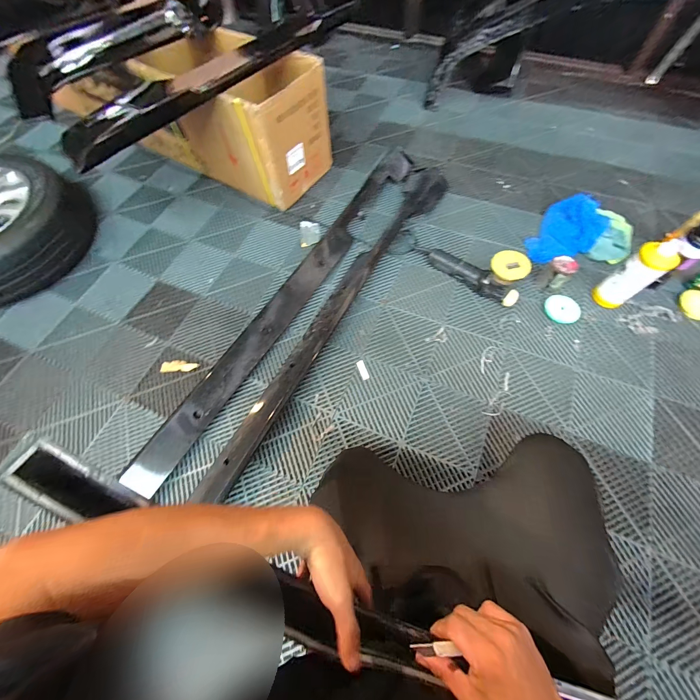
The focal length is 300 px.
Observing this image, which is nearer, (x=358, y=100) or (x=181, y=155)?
(x=181, y=155)

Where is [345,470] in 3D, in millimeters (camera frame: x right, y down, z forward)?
(-9, 254, 631)

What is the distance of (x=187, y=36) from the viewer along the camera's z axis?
1.091m

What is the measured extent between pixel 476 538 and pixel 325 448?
428mm

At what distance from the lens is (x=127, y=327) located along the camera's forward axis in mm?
981

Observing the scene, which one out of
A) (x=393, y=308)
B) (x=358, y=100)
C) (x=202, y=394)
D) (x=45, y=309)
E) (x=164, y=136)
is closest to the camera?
(x=202, y=394)

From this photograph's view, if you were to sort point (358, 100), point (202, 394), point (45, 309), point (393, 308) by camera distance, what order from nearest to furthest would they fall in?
point (202, 394), point (393, 308), point (45, 309), point (358, 100)

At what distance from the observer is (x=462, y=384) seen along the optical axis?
0.858 metres

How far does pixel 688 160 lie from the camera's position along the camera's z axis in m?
1.199

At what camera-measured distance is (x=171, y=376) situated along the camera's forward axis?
90.3 cm

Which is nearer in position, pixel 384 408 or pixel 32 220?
pixel 384 408

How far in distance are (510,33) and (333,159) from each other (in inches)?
29.12

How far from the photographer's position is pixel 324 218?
114.2cm

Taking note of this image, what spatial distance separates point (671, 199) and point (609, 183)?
195 millimetres

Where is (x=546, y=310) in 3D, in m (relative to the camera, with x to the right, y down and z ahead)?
(0.605, -0.122, 0.917)

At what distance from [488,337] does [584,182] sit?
2.635 feet

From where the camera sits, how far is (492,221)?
1097 millimetres

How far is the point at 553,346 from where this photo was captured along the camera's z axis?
0.893m

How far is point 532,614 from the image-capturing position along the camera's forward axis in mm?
395

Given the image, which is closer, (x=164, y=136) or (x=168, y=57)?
(x=168, y=57)

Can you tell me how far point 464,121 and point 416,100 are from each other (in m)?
0.254

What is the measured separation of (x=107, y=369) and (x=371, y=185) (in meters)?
1.113

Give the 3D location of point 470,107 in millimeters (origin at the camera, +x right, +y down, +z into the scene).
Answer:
(566, -1140, 1403)
